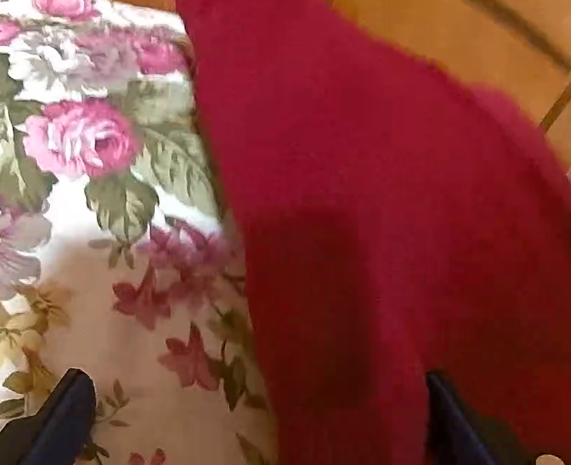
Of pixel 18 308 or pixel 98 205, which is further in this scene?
pixel 98 205

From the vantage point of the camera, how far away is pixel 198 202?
17.5 cm

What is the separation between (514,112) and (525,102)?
322mm

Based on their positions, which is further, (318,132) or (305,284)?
(318,132)

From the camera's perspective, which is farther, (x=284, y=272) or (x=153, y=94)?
(x=153, y=94)

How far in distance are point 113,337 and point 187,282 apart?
3.5cm

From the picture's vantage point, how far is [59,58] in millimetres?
197

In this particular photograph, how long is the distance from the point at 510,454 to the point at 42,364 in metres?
0.12

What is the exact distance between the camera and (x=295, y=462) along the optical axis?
0.09 metres

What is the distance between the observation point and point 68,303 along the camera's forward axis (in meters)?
0.12

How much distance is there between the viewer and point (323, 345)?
0.338 feet

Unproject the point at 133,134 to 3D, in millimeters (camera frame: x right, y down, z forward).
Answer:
(-67, -45, 183)

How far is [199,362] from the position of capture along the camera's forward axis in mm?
128

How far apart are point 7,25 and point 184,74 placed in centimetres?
11.6

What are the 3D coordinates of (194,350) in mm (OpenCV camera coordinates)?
(-28, 37, 130)

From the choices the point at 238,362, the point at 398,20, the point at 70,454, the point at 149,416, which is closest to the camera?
the point at 70,454

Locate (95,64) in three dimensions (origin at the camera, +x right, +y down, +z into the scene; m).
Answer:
(-0.100, -0.092, 0.206)

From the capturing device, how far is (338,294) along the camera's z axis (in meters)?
0.11

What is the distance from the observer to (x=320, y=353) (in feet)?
0.34

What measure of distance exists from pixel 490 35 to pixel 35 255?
506 millimetres

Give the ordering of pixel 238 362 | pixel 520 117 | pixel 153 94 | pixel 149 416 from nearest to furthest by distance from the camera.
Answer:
1. pixel 149 416
2. pixel 238 362
3. pixel 153 94
4. pixel 520 117

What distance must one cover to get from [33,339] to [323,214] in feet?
0.30

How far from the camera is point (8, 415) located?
9.0cm
